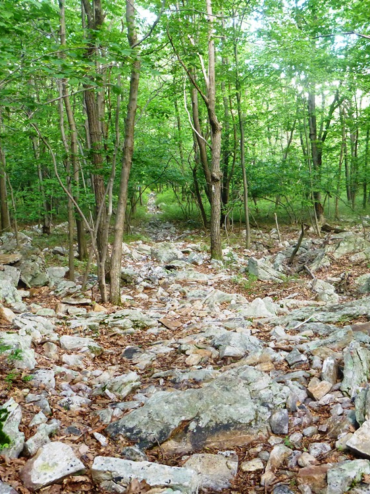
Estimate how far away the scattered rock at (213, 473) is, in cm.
289.1
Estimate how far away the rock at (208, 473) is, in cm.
289.1
